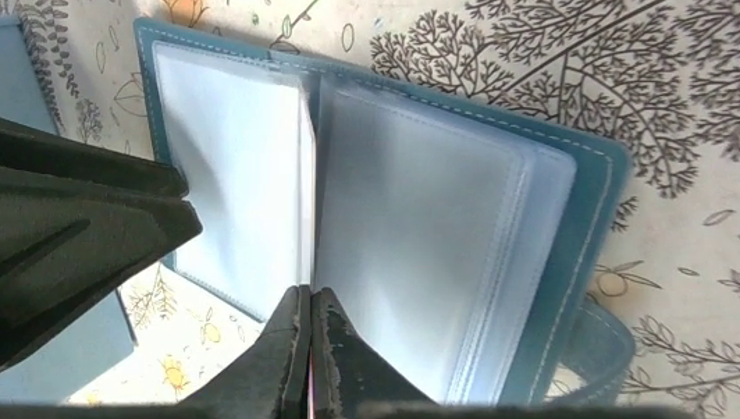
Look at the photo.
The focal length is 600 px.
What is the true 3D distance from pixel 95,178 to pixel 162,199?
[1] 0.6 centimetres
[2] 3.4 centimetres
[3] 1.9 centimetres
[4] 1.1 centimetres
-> 2
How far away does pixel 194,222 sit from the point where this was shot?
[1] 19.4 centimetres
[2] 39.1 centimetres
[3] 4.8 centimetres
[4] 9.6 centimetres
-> 1
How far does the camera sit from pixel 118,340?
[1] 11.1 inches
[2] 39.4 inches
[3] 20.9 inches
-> 1
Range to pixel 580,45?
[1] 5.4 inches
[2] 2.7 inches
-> 1
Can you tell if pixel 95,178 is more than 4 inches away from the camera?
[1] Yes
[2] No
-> 1
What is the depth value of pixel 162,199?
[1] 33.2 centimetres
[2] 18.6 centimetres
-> 2
